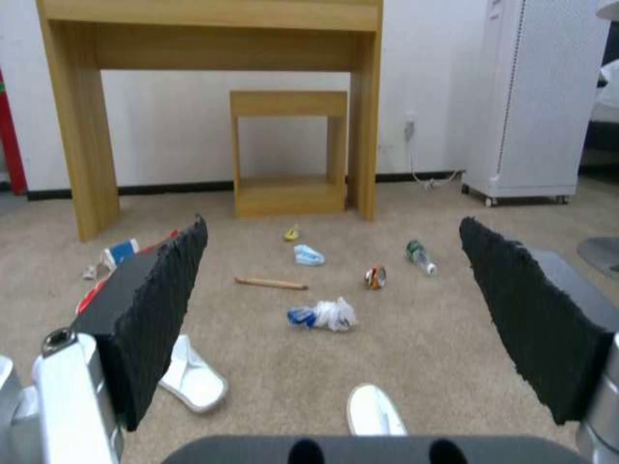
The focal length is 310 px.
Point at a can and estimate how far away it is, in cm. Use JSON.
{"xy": [374, 279], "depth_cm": 104.5}
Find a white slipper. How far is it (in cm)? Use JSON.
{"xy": [190, 379], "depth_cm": 70.3}
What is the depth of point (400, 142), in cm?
218.8
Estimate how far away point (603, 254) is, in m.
1.261
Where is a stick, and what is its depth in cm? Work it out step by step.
Position in the image: (263, 282)
Edge pixels: (235, 280), (308, 287)
Size in the image = √((308 - 235)² + (287 - 280)²) = 73 px
True size ≈ 26.2 cm
Depth = focal length · true size / size in the image = 310 · 26.2 / 73 = 111.3 cm
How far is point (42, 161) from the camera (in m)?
1.793
